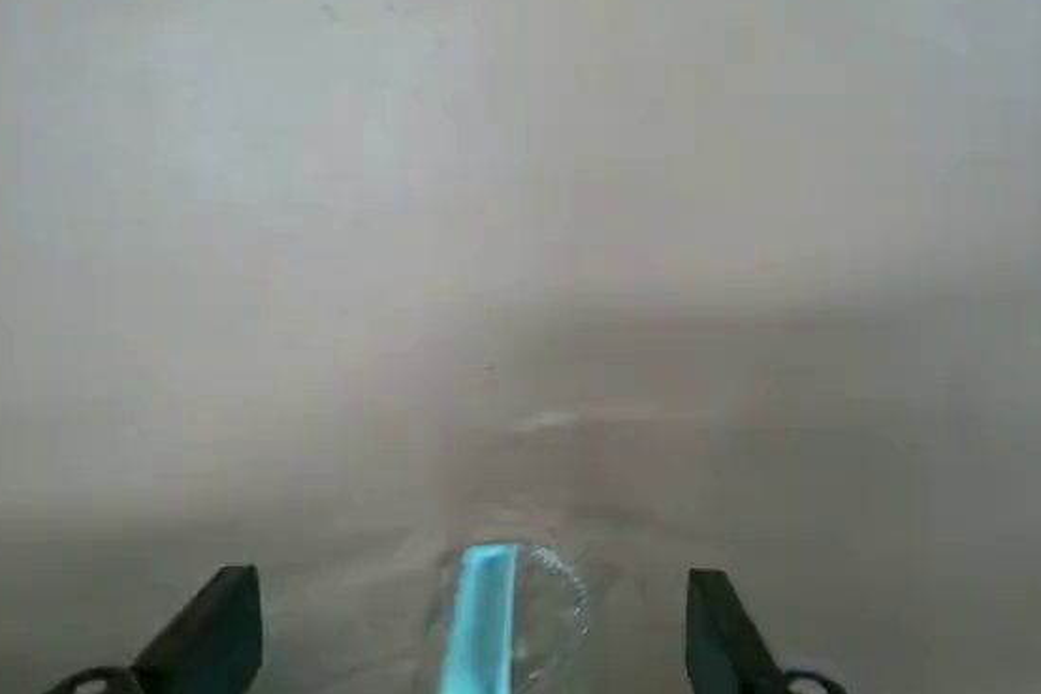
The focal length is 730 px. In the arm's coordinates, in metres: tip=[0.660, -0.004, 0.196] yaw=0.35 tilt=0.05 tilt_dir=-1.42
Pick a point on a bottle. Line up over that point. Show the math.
Bottle: at (486, 653)
Spot straight below the gripper: (511, 378)
Gap right in the picture ≈ -0.005 m
Gap up in the picture ≈ -0.075 m
Picture right, in the arm's axes = (cos(yaw), sin(yaw)) = (cos(0.35), sin(0.35)) = (0.939, 0.343)
Picture up, in the arm's axes = (-sin(yaw), cos(yaw)) = (-0.343, 0.939)
Move = gap right · picture right + gap up · picture up = -0.005 · (0.939, 0.343) + (-0.075) · (-0.343, 0.939) = (0.021, -0.072) m
Goal = tip + move = (0.660, -0.004) + (0.021, -0.072) = (0.681, -0.076) m
Length of the move = √(0.021² + (-0.072)²) = 0.075 m
Lined up before moving (within 0.02 m)? 0.075 ≥ 0.02, so no
